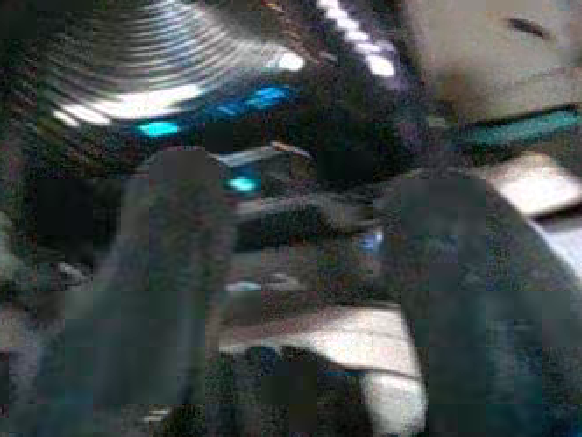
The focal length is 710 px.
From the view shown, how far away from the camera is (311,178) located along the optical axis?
73.2 cm

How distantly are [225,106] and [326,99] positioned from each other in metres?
0.10

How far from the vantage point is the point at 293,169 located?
28.58 inches

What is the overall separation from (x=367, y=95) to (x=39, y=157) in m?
0.35

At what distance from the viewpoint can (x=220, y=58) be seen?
2.249 ft

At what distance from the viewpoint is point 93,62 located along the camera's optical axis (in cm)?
70.1

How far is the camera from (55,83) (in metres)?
0.71

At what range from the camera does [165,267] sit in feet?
0.24

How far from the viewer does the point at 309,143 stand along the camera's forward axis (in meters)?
0.71

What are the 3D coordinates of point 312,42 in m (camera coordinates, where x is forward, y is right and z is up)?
(0.683, 0.022, 0.173)

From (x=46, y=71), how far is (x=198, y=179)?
26.78 inches

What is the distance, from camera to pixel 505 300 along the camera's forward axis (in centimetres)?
7.0

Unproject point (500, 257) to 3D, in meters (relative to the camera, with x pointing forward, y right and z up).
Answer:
(0.074, 0.021, -0.004)

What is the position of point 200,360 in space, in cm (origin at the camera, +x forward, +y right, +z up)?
(6.8, -0.9, -1.3)

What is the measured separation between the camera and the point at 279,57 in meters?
0.68
